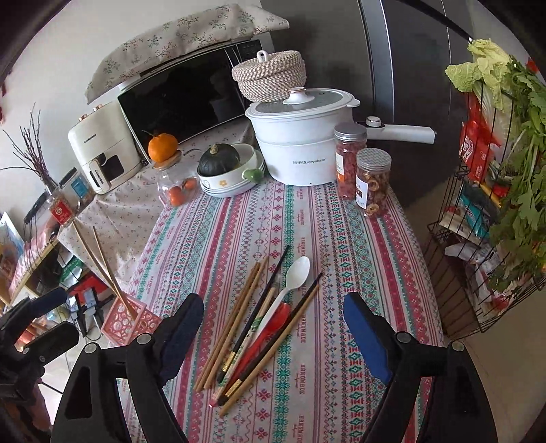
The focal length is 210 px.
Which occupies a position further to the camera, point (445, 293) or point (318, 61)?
point (318, 61)

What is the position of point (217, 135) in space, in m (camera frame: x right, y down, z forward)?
(-0.188, -0.342, 0.612)

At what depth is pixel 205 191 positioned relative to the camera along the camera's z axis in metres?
0.488

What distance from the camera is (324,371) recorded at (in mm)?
222

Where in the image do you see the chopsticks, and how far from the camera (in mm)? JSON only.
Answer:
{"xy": [238, 320], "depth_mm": 291}

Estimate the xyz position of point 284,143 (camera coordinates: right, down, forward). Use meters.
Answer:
(0.018, -0.182, 0.367)

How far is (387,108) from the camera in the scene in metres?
0.411

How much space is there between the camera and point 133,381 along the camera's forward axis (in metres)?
0.046

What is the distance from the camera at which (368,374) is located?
7.98 inches

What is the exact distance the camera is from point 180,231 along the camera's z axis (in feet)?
1.498

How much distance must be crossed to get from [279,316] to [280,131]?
0.311 metres

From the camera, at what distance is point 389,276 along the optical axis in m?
0.281

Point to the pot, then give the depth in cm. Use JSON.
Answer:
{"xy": [300, 143], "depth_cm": 35.8}

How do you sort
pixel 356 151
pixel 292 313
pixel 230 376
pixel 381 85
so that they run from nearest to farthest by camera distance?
pixel 230 376 < pixel 292 313 < pixel 356 151 < pixel 381 85

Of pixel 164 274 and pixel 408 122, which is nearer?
pixel 164 274

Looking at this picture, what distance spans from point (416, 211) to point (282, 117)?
68.2 centimetres

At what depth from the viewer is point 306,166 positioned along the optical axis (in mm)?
396

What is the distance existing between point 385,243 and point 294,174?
0.227m

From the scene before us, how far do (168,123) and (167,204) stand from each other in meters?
0.243
